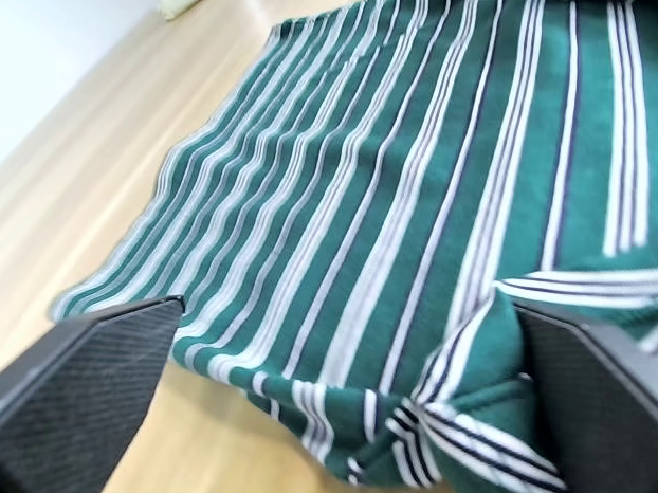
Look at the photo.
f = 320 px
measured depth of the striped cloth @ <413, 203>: 15.1 cm
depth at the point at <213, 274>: 18.8 cm
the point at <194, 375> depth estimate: 15.2 cm
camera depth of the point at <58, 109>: 54.2 cm
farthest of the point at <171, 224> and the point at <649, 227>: the point at <171, 224>
